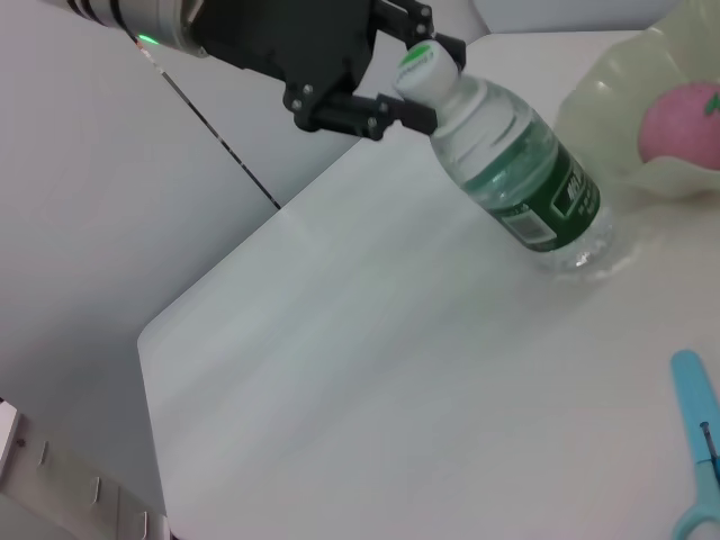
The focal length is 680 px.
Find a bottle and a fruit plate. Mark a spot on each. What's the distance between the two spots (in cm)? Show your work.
Bottle: at (493, 145), depth ≈ 38.1 cm
Fruit plate: at (671, 55), depth ≈ 51.4 cm
Offset across the image ≈ 18.1 cm
Depth offset = 51.4 - 38.1 = 13.3 cm
Distance = √(offset across the image² + depth offset²) = √(18.1² + 13.3²) = 22.5 cm
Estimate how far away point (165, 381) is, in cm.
70.1
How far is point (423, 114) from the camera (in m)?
0.372
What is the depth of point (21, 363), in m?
0.807
